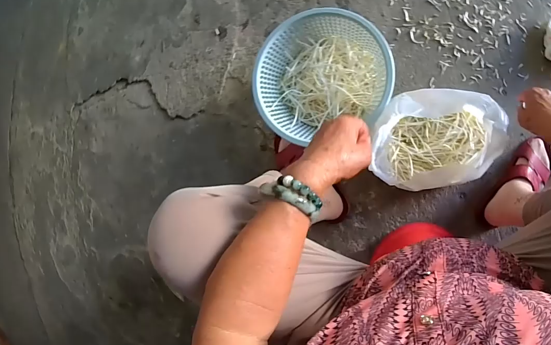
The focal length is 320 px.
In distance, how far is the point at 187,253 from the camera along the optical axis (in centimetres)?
32.3

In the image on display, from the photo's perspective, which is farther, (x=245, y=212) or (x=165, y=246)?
(x=245, y=212)

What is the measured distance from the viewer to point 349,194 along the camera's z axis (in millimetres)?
714

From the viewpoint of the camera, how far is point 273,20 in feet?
2.480

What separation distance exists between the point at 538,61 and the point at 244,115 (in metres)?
0.749

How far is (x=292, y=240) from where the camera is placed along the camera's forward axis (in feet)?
1.074

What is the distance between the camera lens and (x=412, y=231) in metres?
0.632

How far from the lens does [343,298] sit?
1.207 feet

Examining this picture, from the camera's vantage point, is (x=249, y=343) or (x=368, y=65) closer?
(x=249, y=343)

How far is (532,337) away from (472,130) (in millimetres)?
506

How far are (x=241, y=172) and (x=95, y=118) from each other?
0.679 metres

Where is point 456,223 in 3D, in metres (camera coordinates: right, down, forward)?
(0.416, 0.121, 0.651)

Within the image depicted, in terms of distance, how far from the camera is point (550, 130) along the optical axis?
1.024ft

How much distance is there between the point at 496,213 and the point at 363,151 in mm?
411

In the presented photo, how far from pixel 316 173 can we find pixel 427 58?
1.585 ft

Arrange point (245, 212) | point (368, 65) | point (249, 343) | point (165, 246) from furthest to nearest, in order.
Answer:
point (368, 65)
point (245, 212)
point (165, 246)
point (249, 343)

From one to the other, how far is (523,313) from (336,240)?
568mm

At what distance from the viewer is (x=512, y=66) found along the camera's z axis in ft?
1.851

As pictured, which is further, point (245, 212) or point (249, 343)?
point (245, 212)

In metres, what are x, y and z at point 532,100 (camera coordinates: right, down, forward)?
(0.377, -0.114, 0.356)

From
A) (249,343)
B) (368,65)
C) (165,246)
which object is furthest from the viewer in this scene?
(368,65)

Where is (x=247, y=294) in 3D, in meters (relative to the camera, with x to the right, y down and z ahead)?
(-0.032, 0.115, 0.293)

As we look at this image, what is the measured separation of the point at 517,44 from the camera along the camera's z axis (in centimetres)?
55.3
